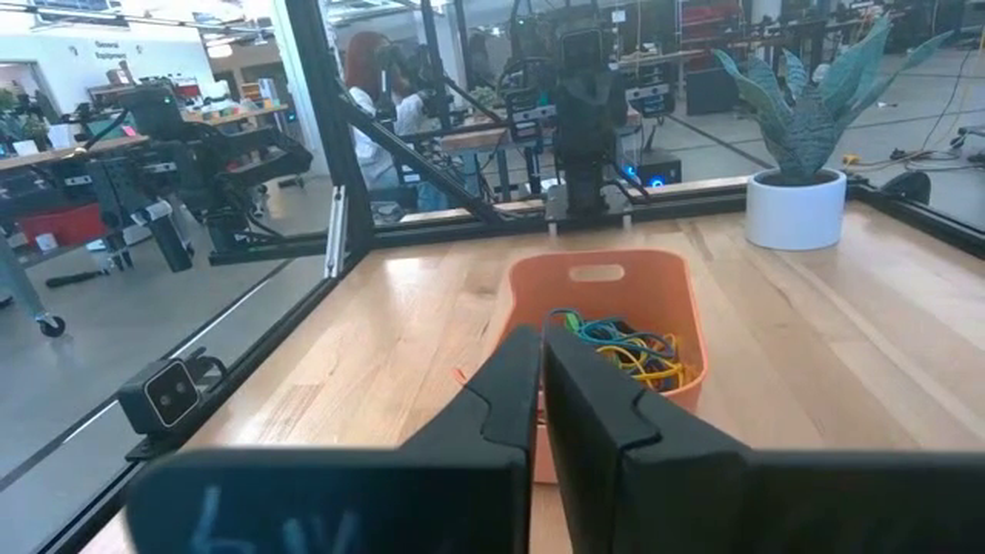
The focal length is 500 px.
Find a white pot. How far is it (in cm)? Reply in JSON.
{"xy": [794, 214], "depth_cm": 55.1}
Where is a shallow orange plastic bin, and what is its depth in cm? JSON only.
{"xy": [613, 283], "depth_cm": 43.6}
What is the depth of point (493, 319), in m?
0.524
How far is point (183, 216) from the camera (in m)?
0.799
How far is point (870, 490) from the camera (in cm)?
3.4
